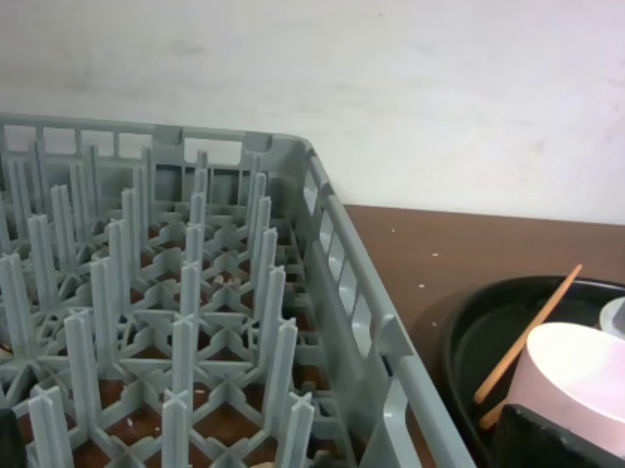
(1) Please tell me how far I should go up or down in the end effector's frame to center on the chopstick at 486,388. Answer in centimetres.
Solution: Down 16.2 cm
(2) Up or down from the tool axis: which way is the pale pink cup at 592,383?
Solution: Down
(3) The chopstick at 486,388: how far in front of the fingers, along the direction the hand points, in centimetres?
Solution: Approx. 20.3 cm
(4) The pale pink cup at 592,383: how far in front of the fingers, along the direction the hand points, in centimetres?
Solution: Approx. 15.1 cm
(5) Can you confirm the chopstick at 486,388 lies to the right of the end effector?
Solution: Yes
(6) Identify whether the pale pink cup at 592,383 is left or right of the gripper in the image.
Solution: Right
